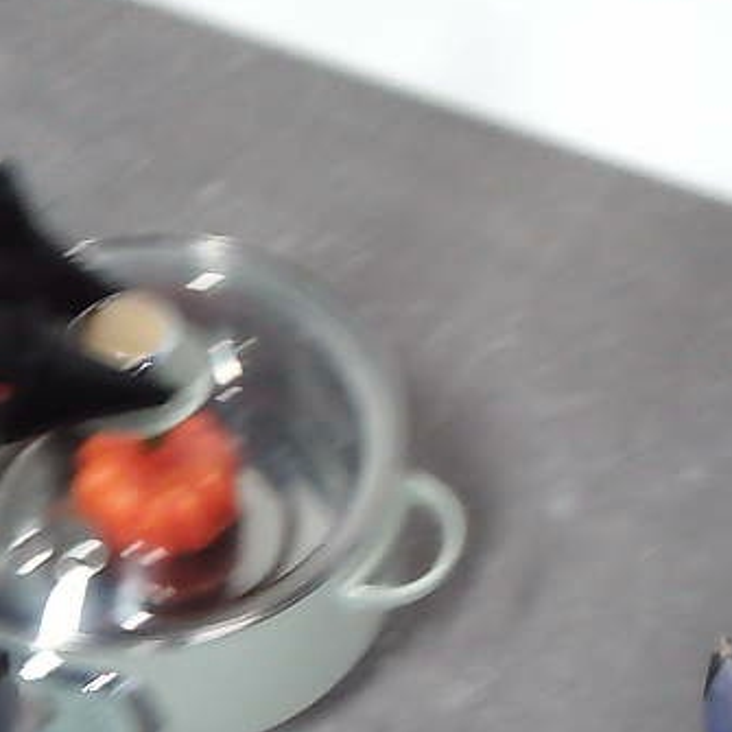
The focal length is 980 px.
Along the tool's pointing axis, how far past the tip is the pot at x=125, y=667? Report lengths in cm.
Estimated 23.0 centimetres.

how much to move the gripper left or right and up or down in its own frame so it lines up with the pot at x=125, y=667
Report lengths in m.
Go 0.096 metres left and 0.139 metres down.

